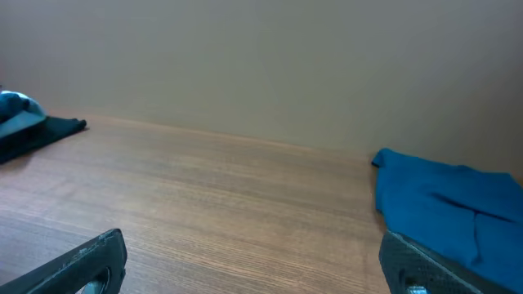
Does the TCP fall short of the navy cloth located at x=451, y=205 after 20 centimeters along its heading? yes
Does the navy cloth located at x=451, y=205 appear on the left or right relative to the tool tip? Confirmed: right.
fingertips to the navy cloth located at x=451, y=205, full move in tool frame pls Go 29.6 centimeters to the right, 18.0 centimeters down and 26.1 centimeters forward.
